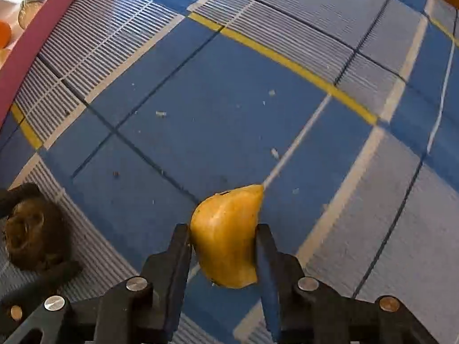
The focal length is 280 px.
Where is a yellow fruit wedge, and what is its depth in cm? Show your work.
Location: (223, 222)
Edge pixels: (190, 231), (254, 237)
Span in the image = √((254 − 190)² + (237 − 231)²) = 64 px
True span ≈ 2.7 cm
Depth = focal length × true span ÷ span in the image = 280 × 2.7 ÷ 64 = 11.8 cm
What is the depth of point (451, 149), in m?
0.145
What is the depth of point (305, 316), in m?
0.067
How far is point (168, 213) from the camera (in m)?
0.148
